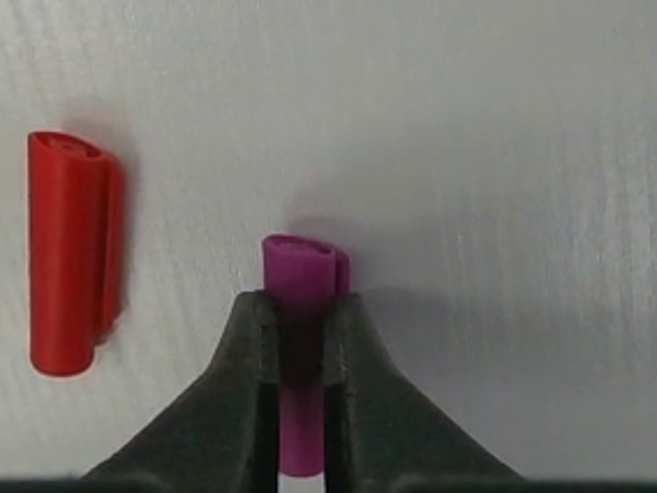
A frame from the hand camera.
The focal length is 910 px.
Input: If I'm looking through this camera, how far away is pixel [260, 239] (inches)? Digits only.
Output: 5.9
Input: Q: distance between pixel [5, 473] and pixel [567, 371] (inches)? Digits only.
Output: 4.2
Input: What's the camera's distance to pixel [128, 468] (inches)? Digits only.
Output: 3.1
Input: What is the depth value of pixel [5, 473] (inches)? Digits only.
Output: 6.8
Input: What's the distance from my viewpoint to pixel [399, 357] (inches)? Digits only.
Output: 6.1
